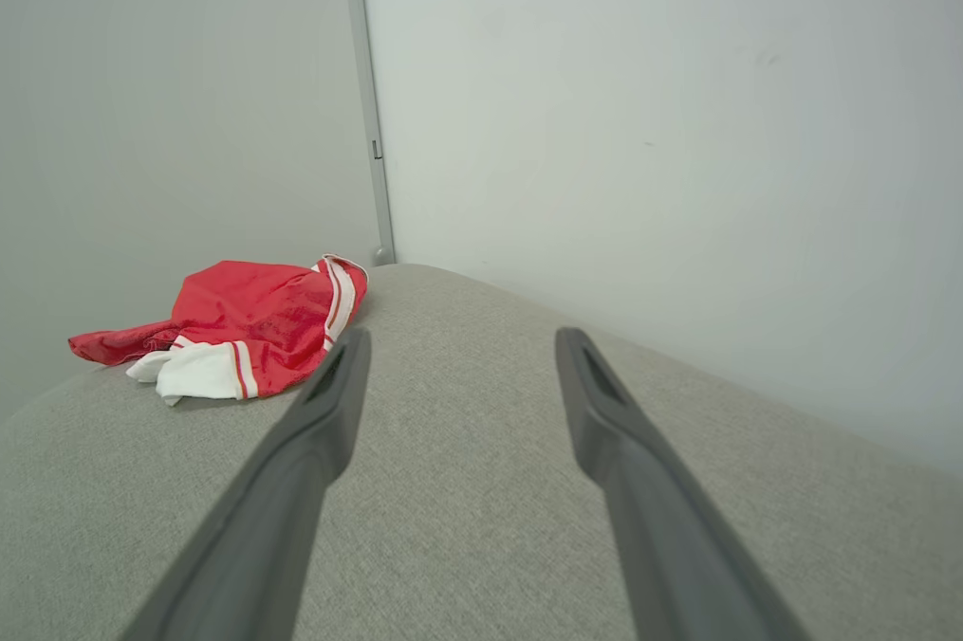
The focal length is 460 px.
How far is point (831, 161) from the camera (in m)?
0.415
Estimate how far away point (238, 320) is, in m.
0.432
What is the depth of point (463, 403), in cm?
35.9
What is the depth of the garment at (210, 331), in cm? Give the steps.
Actual size ≈ 27.9 cm
Endpoints: (69, 343), (348, 320)
Apparent size = √((348 - 69)² + (343 - 320)²) = 280 px
Distance from the camera = focal length · actual size / apparent size = 460 · 27.9 / 280 = 45.8 cm
